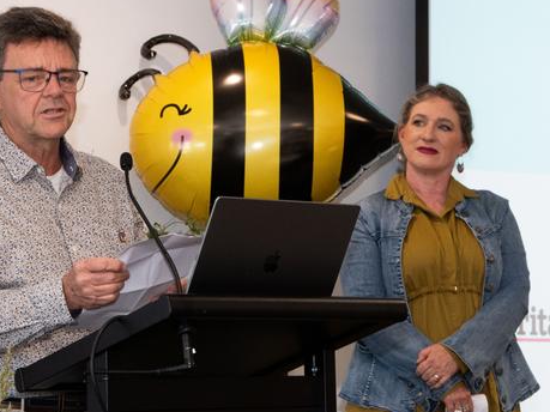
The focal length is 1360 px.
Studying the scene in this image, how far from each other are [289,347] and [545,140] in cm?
241

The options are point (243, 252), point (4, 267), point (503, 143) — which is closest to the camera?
point (243, 252)

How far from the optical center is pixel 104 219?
2959mm

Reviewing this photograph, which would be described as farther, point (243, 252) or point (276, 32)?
point (276, 32)

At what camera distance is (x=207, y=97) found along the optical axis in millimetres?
3486

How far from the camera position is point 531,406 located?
435 centimetres

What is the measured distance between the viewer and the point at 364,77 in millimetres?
4456

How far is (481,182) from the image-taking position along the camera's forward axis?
4.38 meters

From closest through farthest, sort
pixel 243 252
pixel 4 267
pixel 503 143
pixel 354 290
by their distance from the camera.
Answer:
pixel 243 252 → pixel 4 267 → pixel 354 290 → pixel 503 143

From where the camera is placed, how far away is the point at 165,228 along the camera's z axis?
3.88m

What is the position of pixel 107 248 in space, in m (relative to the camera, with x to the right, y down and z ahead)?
(-0.36, 0.09, 2.93)

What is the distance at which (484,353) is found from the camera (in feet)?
10.8

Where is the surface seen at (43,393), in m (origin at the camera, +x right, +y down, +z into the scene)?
(-0.43, 0.35, 2.54)

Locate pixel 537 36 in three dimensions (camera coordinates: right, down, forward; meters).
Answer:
(0.88, -0.57, 4.55)

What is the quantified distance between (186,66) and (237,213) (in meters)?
1.70

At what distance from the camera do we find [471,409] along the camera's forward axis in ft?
10.8

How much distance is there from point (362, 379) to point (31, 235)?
1.03 meters

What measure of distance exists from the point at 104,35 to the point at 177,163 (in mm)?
715

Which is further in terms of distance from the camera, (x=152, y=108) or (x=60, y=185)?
(x=152, y=108)

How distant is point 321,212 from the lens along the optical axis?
207cm

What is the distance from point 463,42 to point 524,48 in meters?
0.26

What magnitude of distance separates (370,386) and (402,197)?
0.49 meters

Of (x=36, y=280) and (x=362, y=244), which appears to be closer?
(x=36, y=280)
